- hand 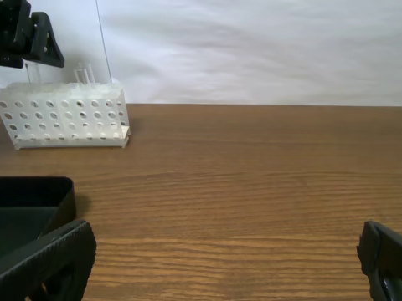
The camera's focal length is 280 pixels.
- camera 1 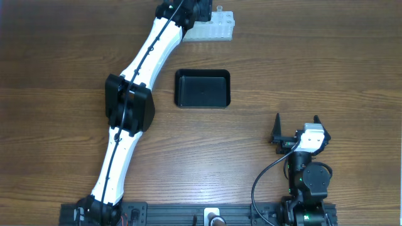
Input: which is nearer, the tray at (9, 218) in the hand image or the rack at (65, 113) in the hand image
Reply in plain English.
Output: The tray is closer.
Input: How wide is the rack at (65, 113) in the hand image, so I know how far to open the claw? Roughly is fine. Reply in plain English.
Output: Just about 10 cm.
